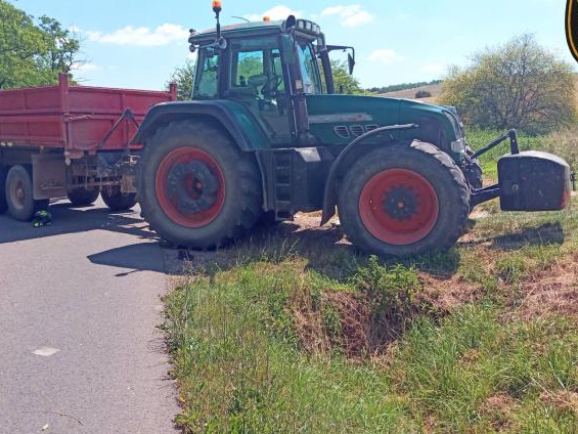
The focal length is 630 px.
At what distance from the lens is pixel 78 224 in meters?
10.8

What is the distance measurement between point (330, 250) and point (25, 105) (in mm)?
6336

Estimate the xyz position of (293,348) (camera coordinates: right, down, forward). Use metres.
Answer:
(0.03, 1.14, 5.43)

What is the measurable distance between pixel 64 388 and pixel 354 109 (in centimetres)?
473

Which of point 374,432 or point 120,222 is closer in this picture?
point 374,432

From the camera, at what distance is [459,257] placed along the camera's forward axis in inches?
257

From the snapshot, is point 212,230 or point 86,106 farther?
point 86,106

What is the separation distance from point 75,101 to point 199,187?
3373mm

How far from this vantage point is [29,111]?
10495mm

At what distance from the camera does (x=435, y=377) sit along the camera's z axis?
16.0ft

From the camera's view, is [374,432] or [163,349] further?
[163,349]

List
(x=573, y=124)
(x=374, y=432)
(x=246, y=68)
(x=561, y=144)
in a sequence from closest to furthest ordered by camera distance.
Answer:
(x=374, y=432) → (x=246, y=68) → (x=561, y=144) → (x=573, y=124)

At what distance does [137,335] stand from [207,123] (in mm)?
3488

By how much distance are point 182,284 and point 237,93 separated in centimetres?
280

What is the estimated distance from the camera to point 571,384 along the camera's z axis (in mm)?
4322

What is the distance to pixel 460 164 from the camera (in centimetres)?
761

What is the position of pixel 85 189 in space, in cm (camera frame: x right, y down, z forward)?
(-365, -49, 1113)

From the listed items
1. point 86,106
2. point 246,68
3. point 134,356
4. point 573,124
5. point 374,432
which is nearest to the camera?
point 374,432

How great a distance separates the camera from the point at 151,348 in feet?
16.3

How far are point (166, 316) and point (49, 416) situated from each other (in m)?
1.83

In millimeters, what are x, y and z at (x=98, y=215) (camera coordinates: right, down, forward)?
(-3629, -29, 11835)

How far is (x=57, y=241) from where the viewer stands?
30.7 ft

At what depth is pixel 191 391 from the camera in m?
4.07
